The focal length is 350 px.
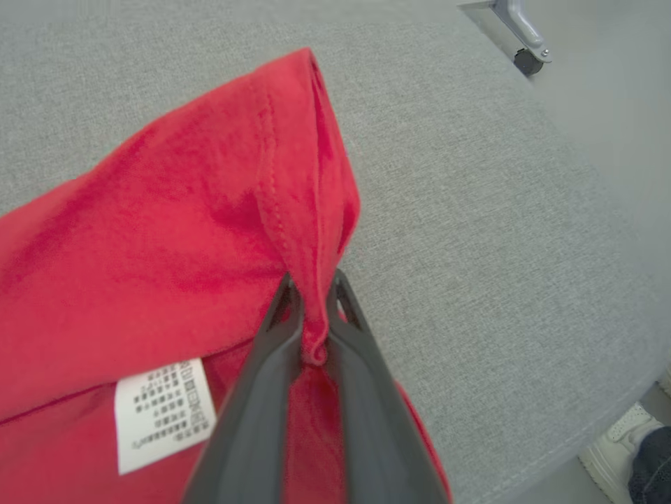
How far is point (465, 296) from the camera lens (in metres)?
0.20

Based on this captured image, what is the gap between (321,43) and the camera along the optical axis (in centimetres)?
25.2

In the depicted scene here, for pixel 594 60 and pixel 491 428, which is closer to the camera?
pixel 491 428

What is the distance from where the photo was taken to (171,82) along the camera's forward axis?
21.5cm

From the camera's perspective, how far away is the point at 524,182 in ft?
0.78

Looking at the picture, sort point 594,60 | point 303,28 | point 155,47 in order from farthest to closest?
point 594,60, point 303,28, point 155,47

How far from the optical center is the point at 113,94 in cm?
20.4

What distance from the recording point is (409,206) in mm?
211

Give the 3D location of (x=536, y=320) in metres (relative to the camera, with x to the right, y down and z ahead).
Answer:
(0.113, 0.039, 0.204)

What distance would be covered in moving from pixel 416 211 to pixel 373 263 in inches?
1.72

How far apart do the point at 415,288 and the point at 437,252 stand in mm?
26

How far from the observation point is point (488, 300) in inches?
7.91

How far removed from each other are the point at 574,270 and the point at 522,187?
5.9 cm

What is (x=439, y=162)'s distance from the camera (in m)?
0.23

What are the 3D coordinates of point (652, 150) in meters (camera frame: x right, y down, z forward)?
(0.742, -0.239, 0.850)

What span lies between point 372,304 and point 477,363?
2.50 inches

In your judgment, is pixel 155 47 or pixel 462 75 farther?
pixel 462 75
